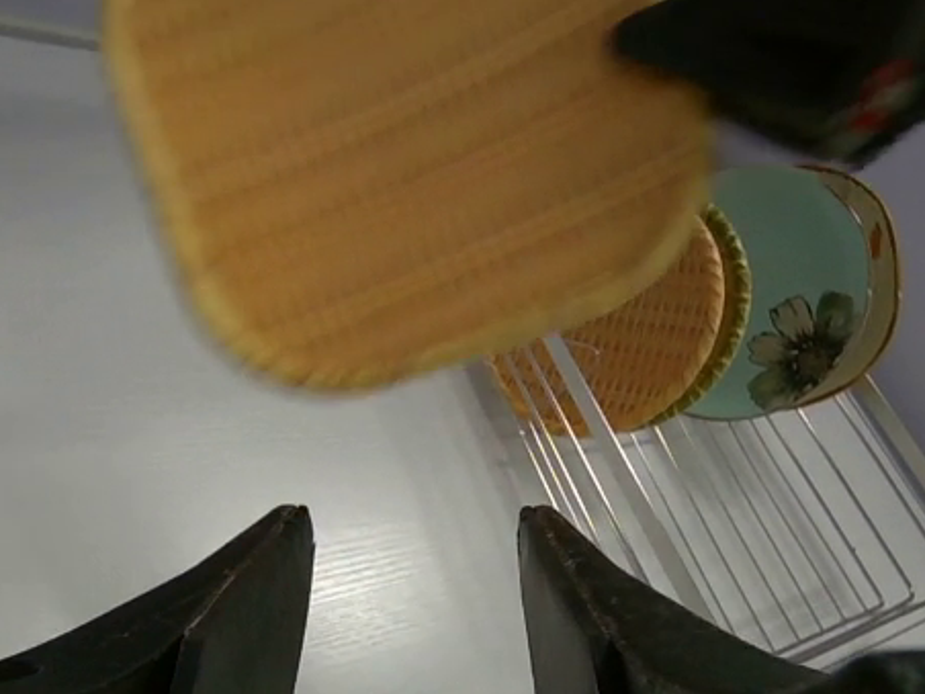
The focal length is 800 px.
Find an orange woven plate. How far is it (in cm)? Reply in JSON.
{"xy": [404, 158], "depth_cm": 28.7}
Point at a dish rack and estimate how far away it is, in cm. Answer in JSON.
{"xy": [803, 527], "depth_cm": 67.2}
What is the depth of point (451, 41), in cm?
28.3
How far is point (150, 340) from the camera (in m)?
0.478
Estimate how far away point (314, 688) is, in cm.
40.7
